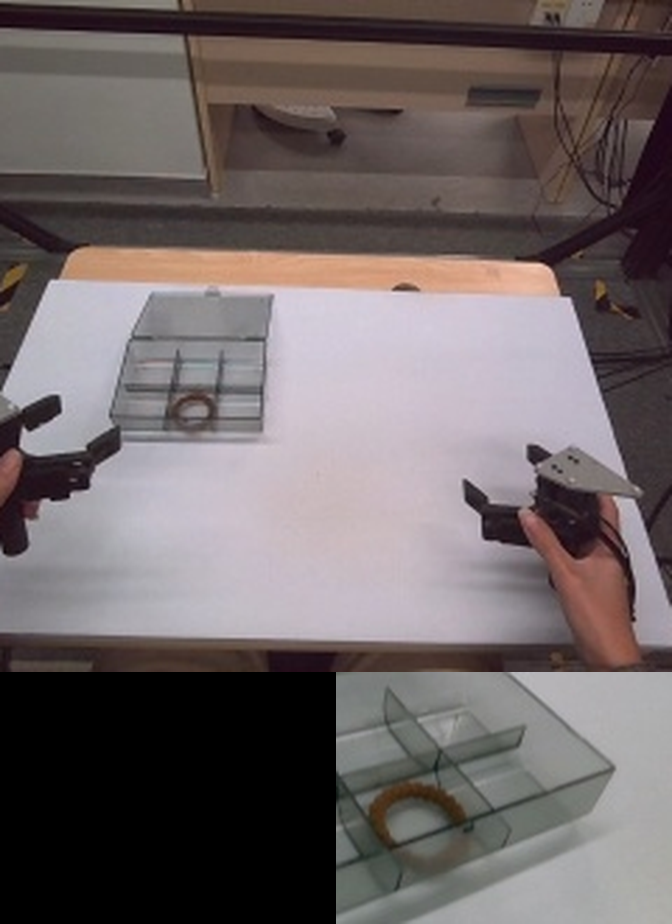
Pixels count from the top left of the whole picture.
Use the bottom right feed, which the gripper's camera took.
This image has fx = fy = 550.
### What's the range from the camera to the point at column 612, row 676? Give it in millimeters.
Its depth is about 449 mm.

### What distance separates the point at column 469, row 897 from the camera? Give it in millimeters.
Estimated at 260 mm.

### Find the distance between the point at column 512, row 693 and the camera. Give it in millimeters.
Around 323 mm.

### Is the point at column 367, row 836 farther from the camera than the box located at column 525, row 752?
No

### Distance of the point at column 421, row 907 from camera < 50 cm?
Yes

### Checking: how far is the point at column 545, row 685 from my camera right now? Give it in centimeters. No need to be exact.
Looks like 41 cm.

